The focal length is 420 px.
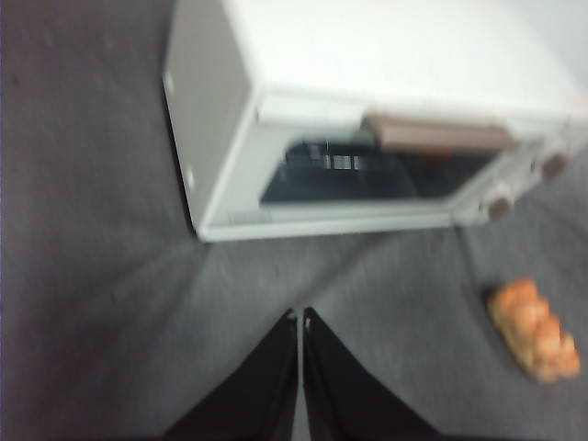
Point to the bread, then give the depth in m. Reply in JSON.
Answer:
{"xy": [535, 332], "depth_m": 0.432}

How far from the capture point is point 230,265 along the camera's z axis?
388 millimetres

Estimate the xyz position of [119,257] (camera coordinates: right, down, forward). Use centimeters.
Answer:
(-15.2, 3.1, 35.2)

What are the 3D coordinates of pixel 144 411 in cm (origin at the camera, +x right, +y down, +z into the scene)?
(-11.0, 13.4, 29.5)

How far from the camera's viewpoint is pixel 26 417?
0.268 metres

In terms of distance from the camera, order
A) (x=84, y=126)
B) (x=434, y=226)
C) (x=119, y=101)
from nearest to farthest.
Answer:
(x=84, y=126), (x=119, y=101), (x=434, y=226)

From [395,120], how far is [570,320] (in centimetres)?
42.4

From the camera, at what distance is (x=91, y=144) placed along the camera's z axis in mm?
405

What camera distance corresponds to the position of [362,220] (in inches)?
16.93

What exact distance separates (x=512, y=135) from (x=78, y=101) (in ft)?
1.336

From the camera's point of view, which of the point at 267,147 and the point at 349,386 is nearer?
the point at 349,386

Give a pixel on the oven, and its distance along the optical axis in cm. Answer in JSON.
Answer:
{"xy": [367, 120], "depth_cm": 27.5}

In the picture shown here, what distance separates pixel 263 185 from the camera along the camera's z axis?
31.6 centimetres

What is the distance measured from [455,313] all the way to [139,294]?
1.074ft

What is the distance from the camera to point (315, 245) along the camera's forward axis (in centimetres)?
44.0

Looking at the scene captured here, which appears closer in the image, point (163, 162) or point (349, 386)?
point (349, 386)

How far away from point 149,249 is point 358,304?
8.11 inches

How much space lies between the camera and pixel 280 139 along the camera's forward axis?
0.900ft

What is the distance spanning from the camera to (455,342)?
439 millimetres
